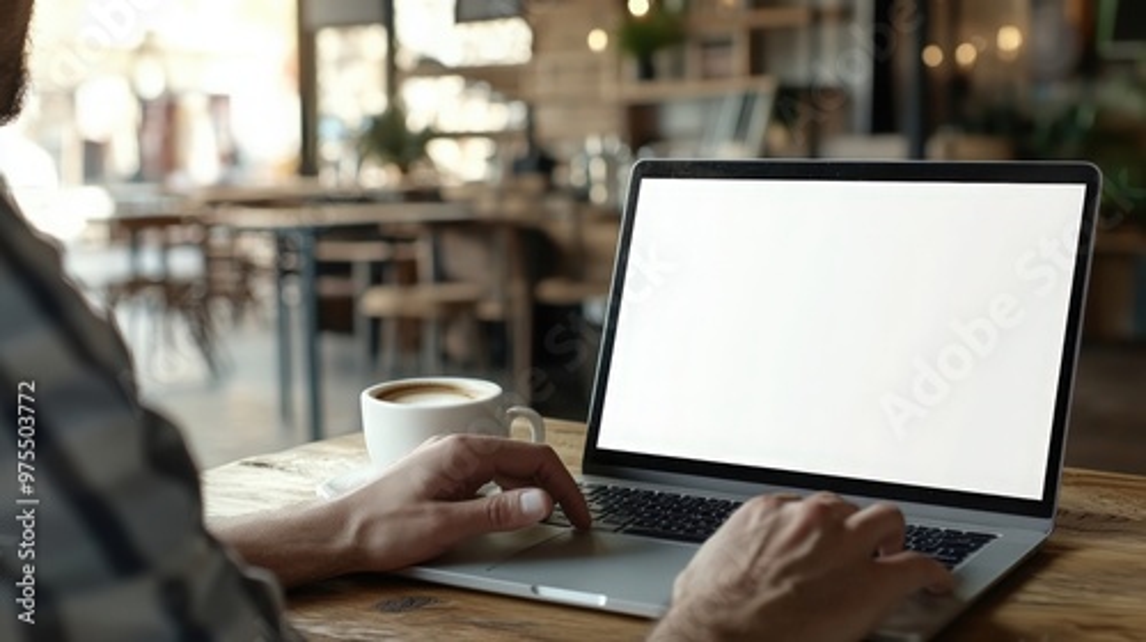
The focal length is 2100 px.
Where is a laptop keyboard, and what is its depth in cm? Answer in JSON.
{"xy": [716, 512], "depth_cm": 123.4}
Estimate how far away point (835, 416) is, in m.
1.271
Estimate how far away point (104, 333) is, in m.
0.882
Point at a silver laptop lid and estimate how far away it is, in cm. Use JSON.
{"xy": [846, 326], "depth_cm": 128.2}
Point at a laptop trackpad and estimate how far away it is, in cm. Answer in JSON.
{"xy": [599, 569], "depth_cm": 114.5}
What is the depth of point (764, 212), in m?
1.323
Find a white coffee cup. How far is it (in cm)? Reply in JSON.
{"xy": [436, 413], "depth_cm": 130.8}
